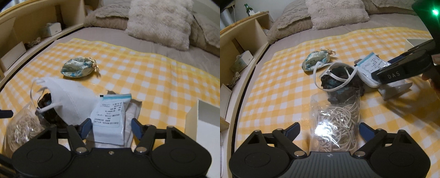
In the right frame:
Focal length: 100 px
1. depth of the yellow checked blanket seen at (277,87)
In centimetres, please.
Around 27.2 centimetres.
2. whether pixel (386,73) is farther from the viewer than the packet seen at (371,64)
no
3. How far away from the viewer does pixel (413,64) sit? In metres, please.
Close to 0.083 metres.
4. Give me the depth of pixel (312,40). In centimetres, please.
Close to 41.0 centimetres.
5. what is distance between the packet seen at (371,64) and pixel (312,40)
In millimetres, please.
roughly 321 millimetres
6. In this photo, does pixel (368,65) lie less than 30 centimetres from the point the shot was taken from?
yes
